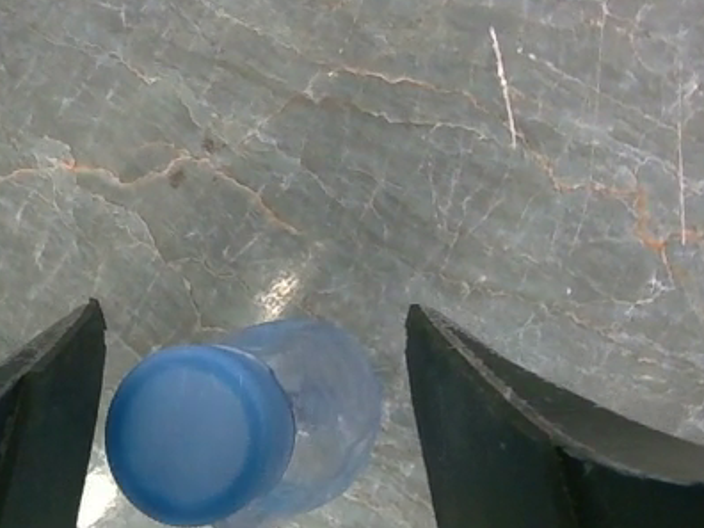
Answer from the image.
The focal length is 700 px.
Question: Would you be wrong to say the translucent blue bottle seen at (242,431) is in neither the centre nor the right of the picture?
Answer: no

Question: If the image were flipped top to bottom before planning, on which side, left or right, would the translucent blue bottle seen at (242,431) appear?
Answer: left

